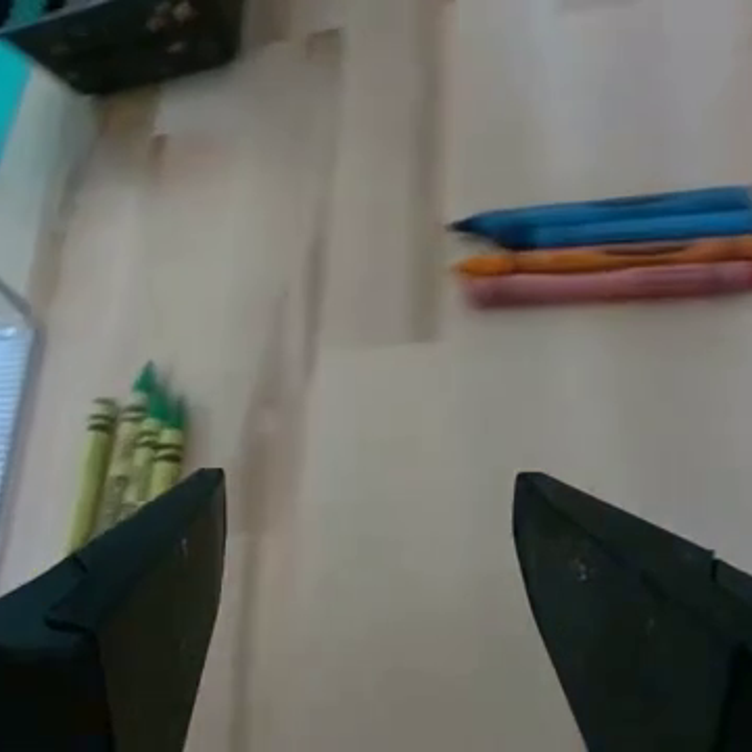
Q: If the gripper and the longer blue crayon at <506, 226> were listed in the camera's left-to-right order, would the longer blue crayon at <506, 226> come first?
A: No.
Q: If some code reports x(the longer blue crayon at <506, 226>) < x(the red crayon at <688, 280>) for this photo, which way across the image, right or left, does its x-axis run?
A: Right.
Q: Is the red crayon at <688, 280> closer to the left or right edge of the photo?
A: Right.
